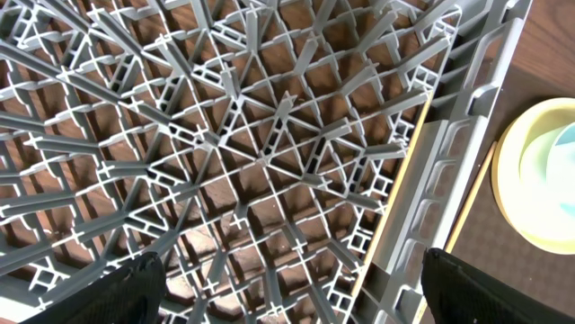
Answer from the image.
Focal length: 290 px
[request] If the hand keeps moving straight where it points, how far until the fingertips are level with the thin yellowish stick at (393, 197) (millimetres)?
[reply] 198 mm.
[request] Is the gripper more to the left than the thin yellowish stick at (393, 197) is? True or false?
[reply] True.
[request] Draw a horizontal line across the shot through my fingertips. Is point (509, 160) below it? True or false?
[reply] False.
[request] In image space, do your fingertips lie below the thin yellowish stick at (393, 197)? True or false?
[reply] True.
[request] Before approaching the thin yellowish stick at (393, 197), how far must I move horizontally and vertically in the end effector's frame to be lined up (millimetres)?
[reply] 113 mm to the right, 102 mm down.
